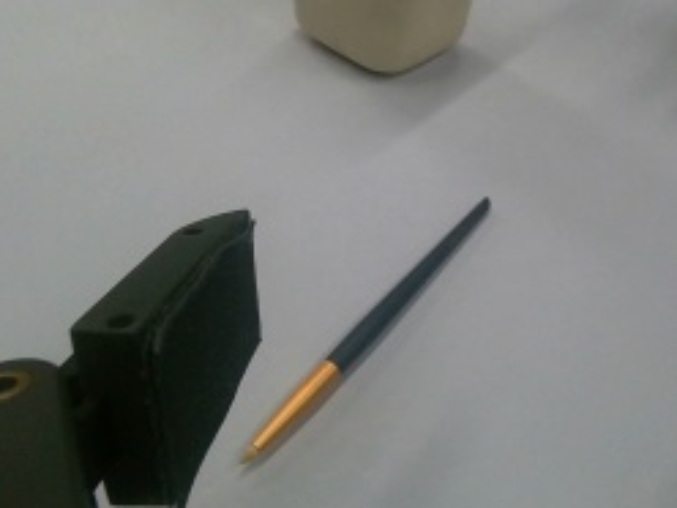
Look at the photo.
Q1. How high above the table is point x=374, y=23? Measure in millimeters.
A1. Roughly 34 mm.

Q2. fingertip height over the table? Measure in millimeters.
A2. Roughly 100 mm.

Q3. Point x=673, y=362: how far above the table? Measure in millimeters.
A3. Roughly 0 mm.

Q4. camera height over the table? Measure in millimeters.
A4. Roughly 182 mm.

